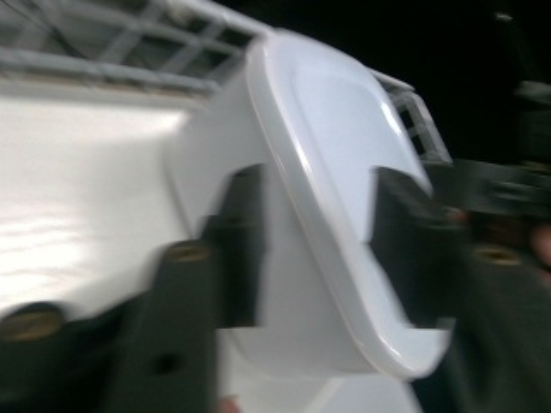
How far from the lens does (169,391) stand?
0.05m

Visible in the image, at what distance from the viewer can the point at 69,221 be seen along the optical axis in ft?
0.99

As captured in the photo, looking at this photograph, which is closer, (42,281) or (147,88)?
(42,281)

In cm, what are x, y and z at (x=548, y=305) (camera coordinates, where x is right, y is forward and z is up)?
(4.8, 6.3, -1.8)

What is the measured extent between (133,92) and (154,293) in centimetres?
37.9

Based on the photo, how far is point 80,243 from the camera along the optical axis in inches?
11.88

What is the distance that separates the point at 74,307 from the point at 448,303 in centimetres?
27.9

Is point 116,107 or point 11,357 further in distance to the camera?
point 116,107

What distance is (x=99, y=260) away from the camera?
307 millimetres

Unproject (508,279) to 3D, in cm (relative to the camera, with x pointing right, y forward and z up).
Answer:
(4.6, 7.0, -1.4)

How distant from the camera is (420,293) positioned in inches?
3.39

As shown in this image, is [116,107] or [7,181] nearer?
[7,181]

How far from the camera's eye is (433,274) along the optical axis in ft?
0.28

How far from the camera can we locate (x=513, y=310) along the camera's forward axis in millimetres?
62

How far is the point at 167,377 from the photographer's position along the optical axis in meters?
0.05

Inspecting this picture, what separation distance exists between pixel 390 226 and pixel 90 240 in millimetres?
275
